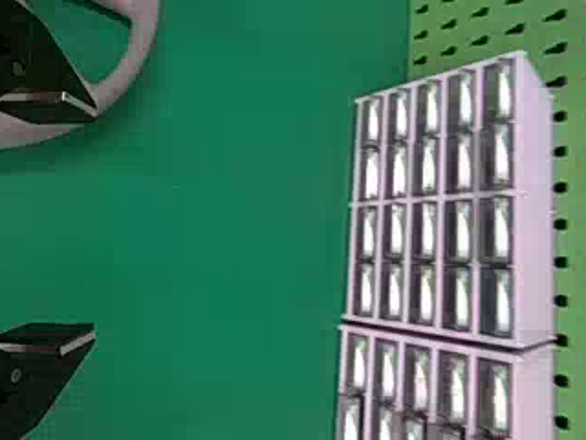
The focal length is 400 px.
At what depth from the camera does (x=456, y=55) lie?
667mm

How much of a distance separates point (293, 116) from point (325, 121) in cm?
6.2

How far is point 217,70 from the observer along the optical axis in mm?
422

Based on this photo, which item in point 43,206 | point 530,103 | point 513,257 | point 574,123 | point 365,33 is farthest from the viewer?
point 365,33

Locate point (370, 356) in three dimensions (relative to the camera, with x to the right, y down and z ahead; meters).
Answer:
(0.099, 0.175, 0.512)

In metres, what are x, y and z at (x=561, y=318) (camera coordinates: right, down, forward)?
(0.341, 0.125, 0.520)

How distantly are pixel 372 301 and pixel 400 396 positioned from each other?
0.391 feet

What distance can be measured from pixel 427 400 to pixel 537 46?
51.3 centimetres

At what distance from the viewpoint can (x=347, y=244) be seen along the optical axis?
0.58 meters

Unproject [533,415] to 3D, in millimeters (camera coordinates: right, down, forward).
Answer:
(265, 216, 447)

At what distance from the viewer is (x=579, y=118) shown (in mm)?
541

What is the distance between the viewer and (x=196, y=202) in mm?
396

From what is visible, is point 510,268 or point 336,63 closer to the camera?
point 510,268

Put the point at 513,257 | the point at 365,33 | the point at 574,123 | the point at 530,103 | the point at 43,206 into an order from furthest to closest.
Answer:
the point at 365,33, the point at 574,123, the point at 530,103, the point at 513,257, the point at 43,206

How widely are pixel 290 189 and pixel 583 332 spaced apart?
1.318 feet

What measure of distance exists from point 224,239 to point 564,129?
1.570 ft

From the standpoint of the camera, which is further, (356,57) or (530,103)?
(356,57)

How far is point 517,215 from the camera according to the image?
43.4cm

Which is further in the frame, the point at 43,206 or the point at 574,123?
the point at 574,123

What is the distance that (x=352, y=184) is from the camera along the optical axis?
1.938 feet

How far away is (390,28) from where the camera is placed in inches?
27.27

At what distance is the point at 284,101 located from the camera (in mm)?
496

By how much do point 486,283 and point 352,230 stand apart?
0.19 meters
